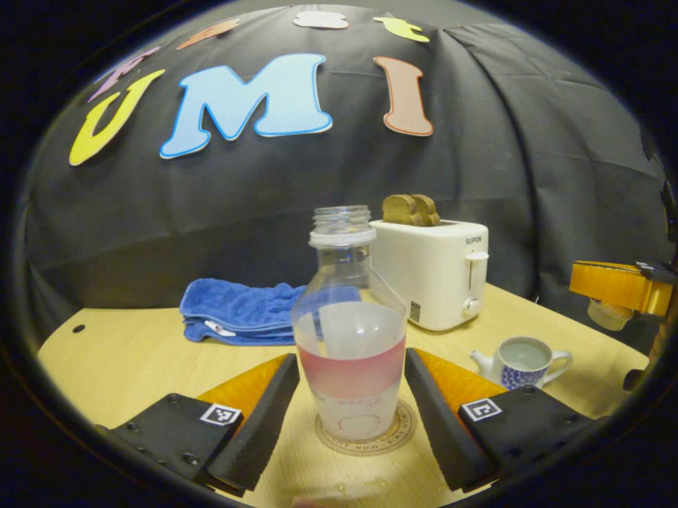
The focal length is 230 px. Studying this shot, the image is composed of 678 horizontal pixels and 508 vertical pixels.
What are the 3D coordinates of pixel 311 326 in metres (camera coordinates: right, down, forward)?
(-0.013, 0.039, 0.101)

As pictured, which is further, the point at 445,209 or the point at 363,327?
the point at 445,209

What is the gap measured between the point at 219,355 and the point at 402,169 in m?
0.511

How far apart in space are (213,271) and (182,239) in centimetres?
10.2

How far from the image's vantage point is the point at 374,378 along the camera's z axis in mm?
99

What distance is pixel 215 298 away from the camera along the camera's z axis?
38.1cm

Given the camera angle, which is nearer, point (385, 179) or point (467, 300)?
point (467, 300)

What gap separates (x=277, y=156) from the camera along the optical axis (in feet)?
1.241

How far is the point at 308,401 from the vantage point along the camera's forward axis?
0.193 metres

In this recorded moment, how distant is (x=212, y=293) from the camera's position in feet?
1.272

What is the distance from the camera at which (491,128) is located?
1.279 ft

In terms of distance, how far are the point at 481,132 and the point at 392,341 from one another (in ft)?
1.932

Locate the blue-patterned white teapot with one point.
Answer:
(520, 361)

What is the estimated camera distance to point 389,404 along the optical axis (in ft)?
0.375

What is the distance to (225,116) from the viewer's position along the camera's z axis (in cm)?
33.1

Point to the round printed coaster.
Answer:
(371, 447)

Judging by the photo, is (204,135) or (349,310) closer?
(349,310)

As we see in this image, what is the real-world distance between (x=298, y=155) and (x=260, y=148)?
2.96 inches

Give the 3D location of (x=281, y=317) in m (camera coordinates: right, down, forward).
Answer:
(-0.093, 0.114, 0.339)
